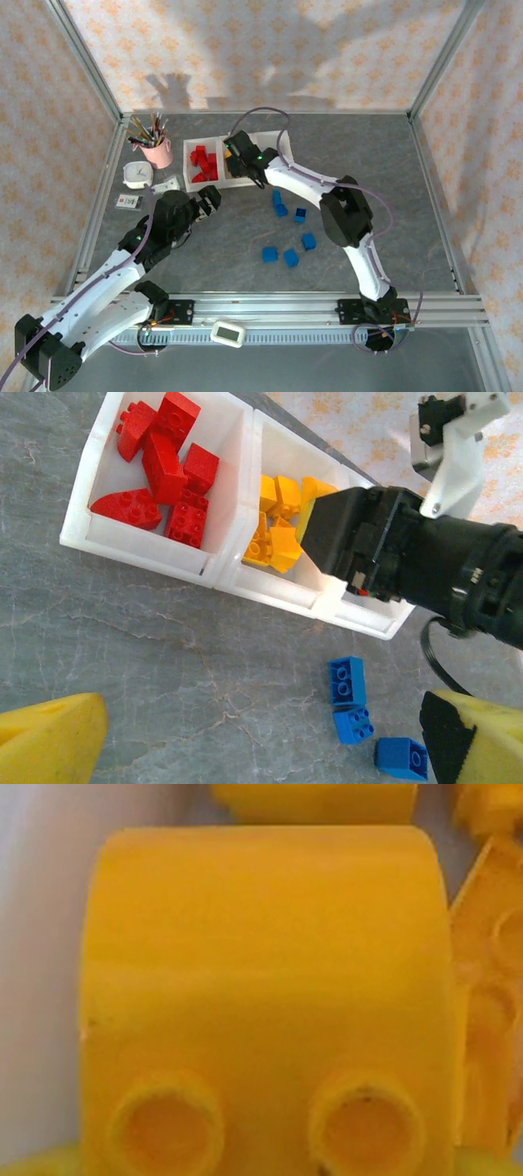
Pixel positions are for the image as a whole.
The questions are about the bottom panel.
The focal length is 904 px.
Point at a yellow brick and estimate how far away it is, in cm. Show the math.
Location: (268, 1047)
Opposite edges: (82, 1120), (457, 1120)
Span in the image = 457 - 82 = 375 px
True span ~ 3.2 cm
Depth = focal length * true span / span in the image = 904 * 3.2 / 375 = 7.7 cm
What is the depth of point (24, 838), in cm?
12.6
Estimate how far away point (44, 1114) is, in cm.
15.4
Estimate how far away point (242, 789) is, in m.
0.176
